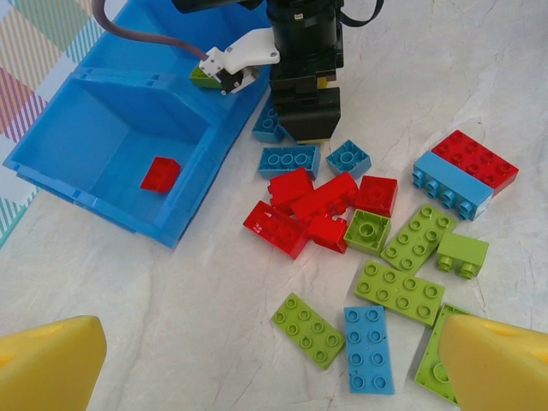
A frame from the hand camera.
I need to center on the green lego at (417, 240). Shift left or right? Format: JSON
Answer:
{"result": "right"}
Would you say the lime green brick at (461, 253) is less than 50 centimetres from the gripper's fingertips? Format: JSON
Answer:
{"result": true}
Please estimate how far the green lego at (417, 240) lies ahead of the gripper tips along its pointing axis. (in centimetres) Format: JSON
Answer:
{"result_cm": 17.9}
